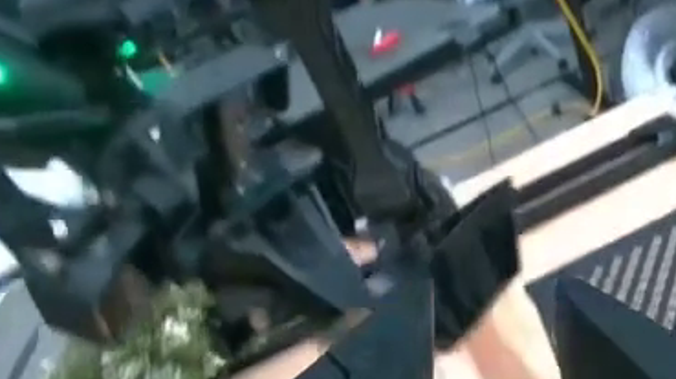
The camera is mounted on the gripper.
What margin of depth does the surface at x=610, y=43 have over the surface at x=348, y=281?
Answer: Looks like 2639 millimetres.
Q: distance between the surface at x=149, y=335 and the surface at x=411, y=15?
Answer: I'd say 955 millimetres.
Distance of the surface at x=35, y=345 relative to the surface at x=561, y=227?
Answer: Close to 3083 millimetres.
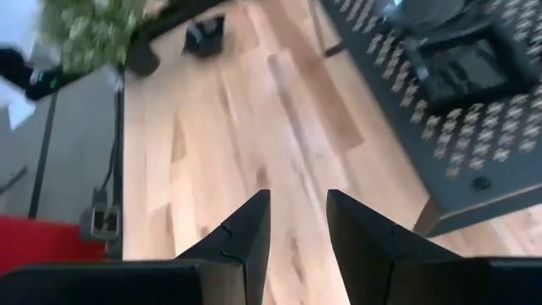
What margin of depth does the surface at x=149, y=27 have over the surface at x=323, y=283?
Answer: Looks like 319 millimetres.
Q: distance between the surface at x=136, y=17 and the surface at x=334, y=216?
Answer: I'd say 529 millimetres.
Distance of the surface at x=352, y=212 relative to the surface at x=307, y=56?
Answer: Close to 431 millimetres.
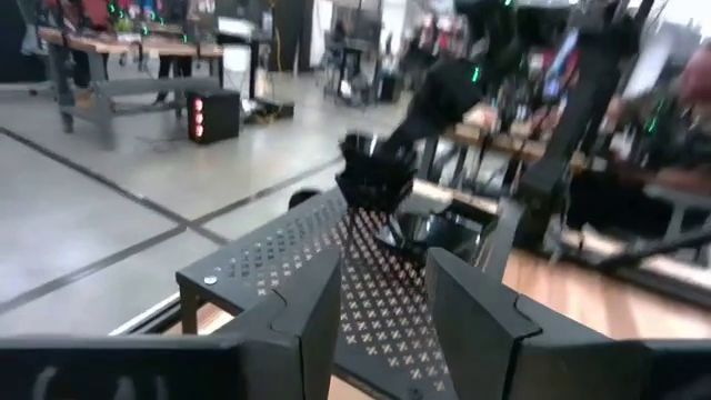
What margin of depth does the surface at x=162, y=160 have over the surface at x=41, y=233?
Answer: Looks like 1136 millimetres.
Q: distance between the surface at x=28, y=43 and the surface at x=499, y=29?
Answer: I'd say 5253 millimetres.
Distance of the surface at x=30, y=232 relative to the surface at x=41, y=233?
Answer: Close to 54 millimetres.
